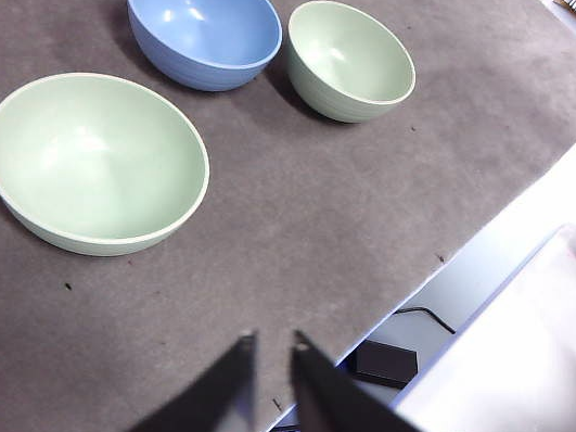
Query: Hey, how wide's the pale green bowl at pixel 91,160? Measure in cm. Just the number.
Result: 13.5
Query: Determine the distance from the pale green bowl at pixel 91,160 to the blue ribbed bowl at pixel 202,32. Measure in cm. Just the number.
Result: 20.2
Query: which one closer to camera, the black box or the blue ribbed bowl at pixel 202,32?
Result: blue ribbed bowl
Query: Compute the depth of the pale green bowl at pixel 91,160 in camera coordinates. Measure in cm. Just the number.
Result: 36.9
